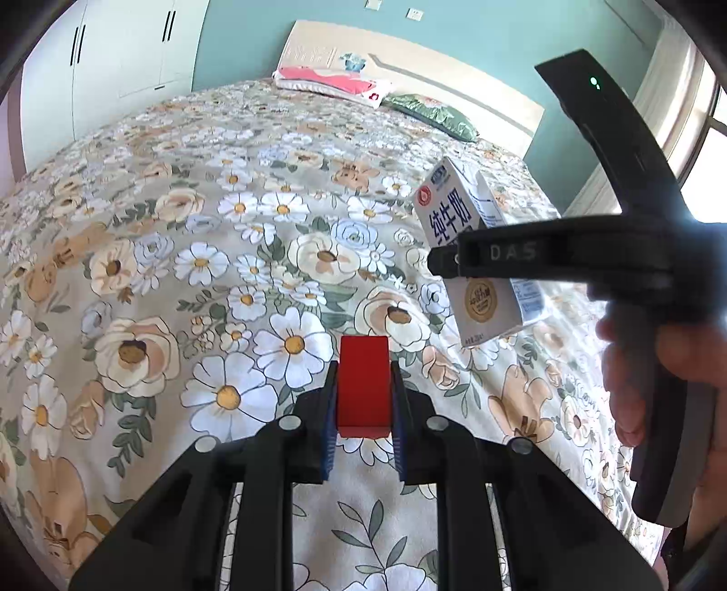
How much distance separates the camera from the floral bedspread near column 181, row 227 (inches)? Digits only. 11.4
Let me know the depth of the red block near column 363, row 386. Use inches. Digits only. 4.0
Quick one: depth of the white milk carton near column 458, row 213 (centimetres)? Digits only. 16.5
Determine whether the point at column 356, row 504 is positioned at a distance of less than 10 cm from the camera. No.
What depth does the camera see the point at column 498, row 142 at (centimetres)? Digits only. 147.4
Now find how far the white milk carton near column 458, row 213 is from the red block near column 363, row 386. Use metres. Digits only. 0.124
